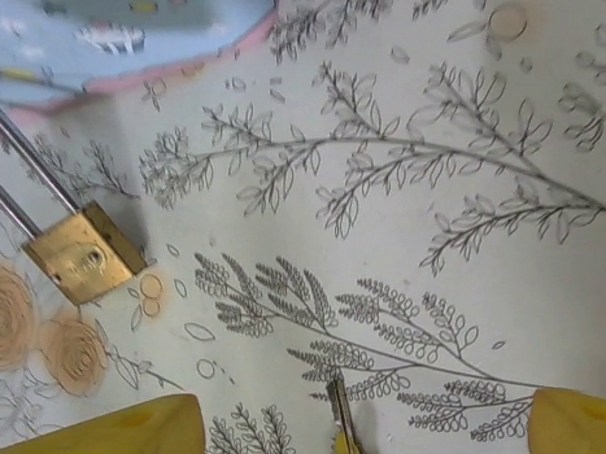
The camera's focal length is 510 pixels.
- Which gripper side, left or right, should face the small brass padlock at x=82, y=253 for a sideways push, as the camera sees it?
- left
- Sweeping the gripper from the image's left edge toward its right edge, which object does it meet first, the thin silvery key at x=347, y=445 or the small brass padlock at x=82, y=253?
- the small brass padlock
